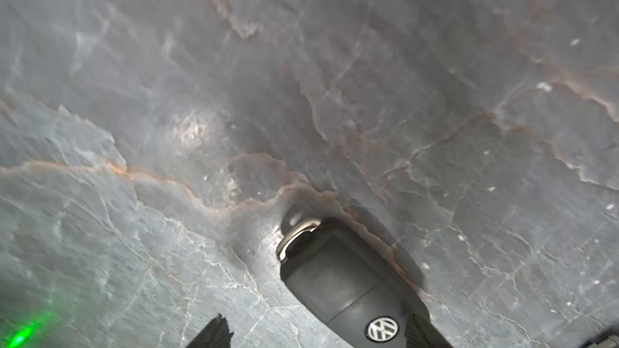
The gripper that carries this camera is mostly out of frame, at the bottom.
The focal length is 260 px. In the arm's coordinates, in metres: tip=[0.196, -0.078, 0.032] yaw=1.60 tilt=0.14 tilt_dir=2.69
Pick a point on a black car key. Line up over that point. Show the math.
Black car key: at (343, 287)
Going straight down, the gripper lands at: (315, 316)
Gap right in the picture ≈ 0.010 m
Gap up in the picture ≈ 0.013 m
Picture right, in the arm's axes = (cos(yaw), sin(yaw)) = (cos(1.60), sin(1.60)) = (-0.029, 1.000)
Picture up, in the arm's axes = (-sin(yaw), cos(yaw)) = (-1.000, -0.029)
Move = gap right × picture right + gap up × picture up = 0.010 × (-0.029, 1.000) + 0.013 × (-1.000, -0.029) = (-0.013, 0.010) m
New position = tip + move = (0.196, -0.078) + (-0.013, 0.010) = (0.183, -0.068) m
Length of the move = √((-0.013)² + 0.010²) = 0.016 m
Lined up to begin with (within 0.02 m)? 0.016 < 0.02, so yes
